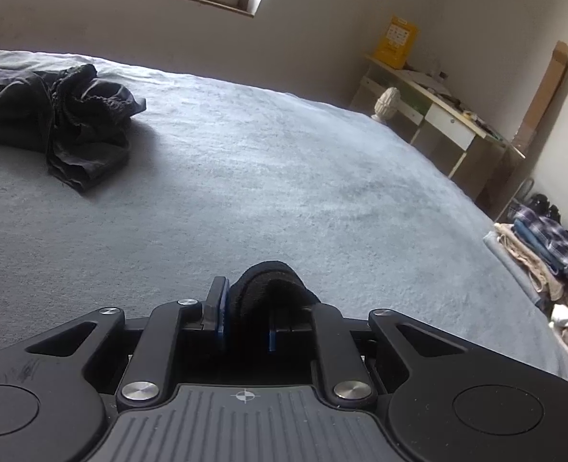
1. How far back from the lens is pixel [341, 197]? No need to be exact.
Somewhere near 604 mm.
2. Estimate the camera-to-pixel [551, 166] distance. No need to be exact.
I'd estimate 1454 mm.
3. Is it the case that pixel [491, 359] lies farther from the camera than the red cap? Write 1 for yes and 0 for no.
The camera can't see the red cap from here.
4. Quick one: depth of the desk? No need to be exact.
That's 1519 mm.
